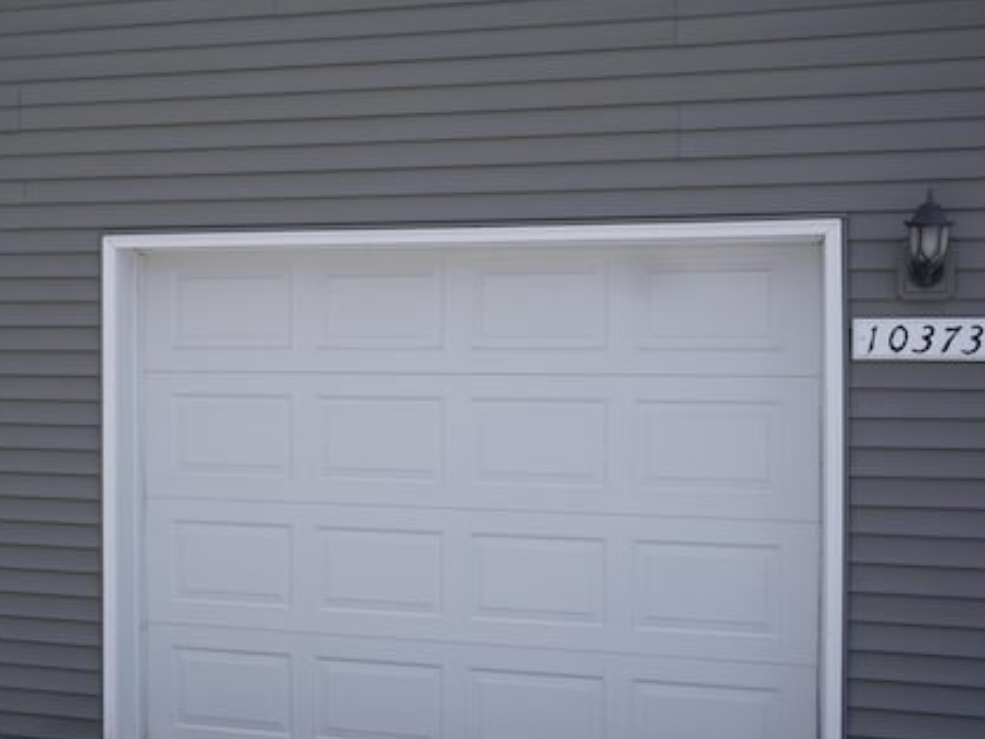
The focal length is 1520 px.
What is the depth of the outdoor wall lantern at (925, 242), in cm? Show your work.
Opposite edges: (929, 191), (929, 293)
True span ~ 31.1 cm
Span in the image = 293 - 191 = 102 px
Depth = focal length * true span / span in the image = 1520 * 31.1 / 102 = 463.5 cm
